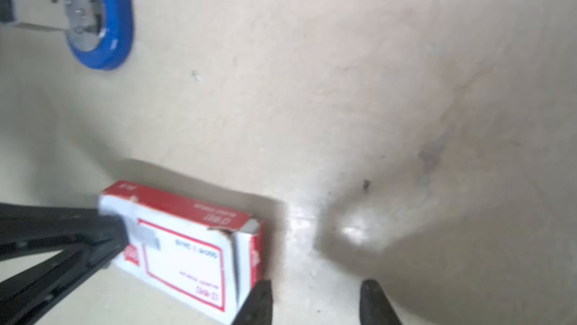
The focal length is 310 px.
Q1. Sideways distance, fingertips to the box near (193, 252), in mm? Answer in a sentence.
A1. The lateral shift required before the jaws line up with the box near (193, 252) is 45 mm left.

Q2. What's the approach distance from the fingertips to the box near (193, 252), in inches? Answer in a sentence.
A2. The along-axis distance from the fingertips to the box near (193, 252) works out to 0.9 in.

